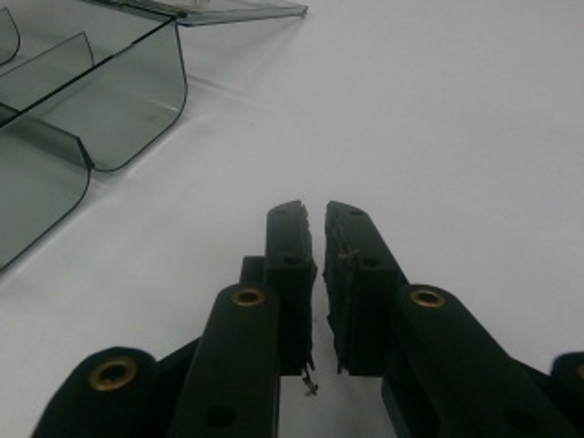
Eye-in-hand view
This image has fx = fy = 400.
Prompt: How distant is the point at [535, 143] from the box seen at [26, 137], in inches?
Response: 8.8 inches

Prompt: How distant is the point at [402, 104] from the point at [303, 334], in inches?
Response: 6.1 inches

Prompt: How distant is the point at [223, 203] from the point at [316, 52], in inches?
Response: 5.0 inches

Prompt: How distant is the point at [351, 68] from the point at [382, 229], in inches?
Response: 4.5 inches

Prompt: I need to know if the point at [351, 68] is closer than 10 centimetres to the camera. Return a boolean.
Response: false

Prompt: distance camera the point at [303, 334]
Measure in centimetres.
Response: 7.9 centimetres

